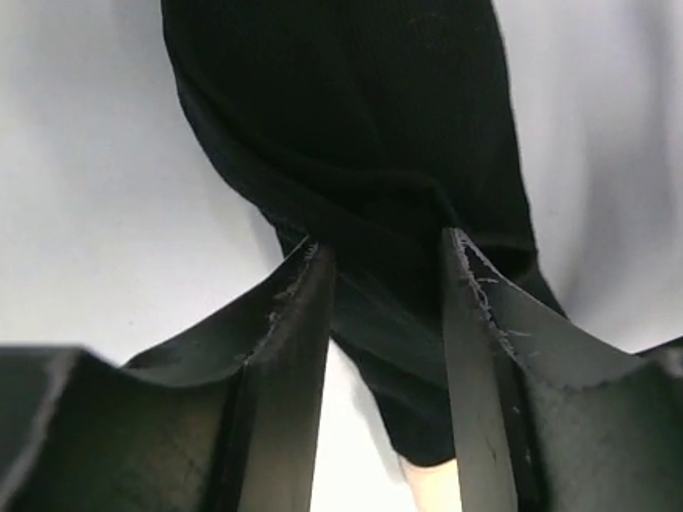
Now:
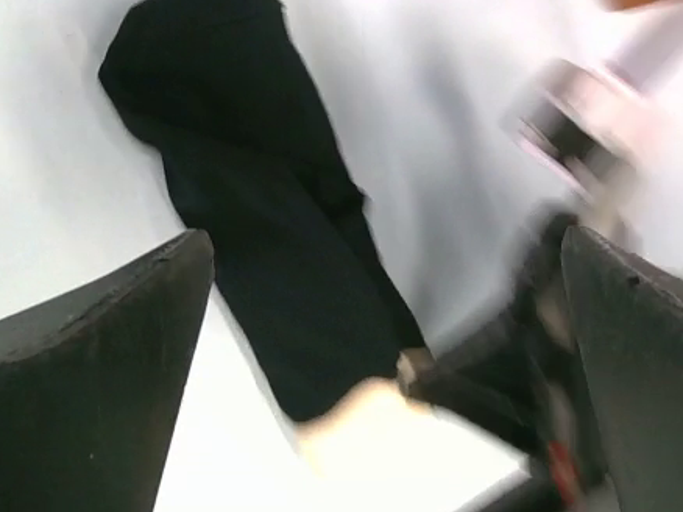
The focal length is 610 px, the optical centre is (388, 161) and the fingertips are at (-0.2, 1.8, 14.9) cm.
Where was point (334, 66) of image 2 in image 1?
out of view
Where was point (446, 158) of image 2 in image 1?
[635, 113]
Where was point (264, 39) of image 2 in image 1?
out of view
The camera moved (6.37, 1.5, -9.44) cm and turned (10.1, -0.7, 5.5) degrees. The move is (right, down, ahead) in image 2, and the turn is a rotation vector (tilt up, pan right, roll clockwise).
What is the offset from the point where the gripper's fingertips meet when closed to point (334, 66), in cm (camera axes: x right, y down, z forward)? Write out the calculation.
In image 1: out of view, so can't triangulate
Estimated depth ≈ 29.6 cm
Right of the camera = (x - centre x) * depth / focal length = (334 - 388) * 29.6 / 610 = -2.6 cm
Down from the camera = (y - centre y) * depth / focal length = (66 - 161) * 29.6 / 610 = -4.6 cm
Offset = (right, down, depth) - fingertips = (-2.6, -4.6, 29.6) - (-0.2, 1.8, 14.9) = (-2.4, -6.4, 14.7) cm
Between the fingers? no
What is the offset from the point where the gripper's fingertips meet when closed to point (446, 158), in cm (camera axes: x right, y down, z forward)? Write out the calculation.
In image 1: (635, 113)
Lens distortion: small
Without the rotation = (635, 113) rotated by (-10.1, 0.7, -5.5) degrees = (643, 197)
Shift in x = 643 - 446 = 197 px
Pixels from centre = 643 - 388 = 255 px
Depth = (focal length * move right - pixels from centre * move ahead) / shift = (610 * 6.37 - 255 * (-9.44)) / 197 = (3885.7 - (-2407.2)) / 197 = 6292.9 / 197 = 31.9 cm
Right of the camera = (x - centre x) * depth / focal length = (446 - 388) * 31.9 / 610 = 3.0 cm
Down from the camera = (y - centre y) * depth / focal length = (158 - 161) * 31.9 / 610 = -0.2 cm
Offset = (right, down, depth) - fingertips = (3.0, -0.2, 31.9) - (-0.2, 1.8, 14.9) = (3.2, -2.0, 17.0) cm
Between the fingers? no
